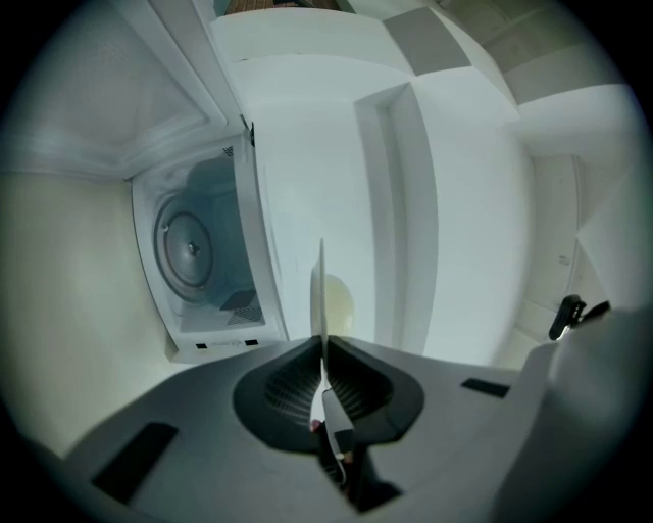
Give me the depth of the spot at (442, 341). Around 55.2 cm.
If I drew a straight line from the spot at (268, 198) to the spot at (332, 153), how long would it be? Around 26.2 cm.
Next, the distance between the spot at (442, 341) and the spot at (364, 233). Around 60.2 cm.
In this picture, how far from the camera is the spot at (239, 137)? Around 16.4 cm.
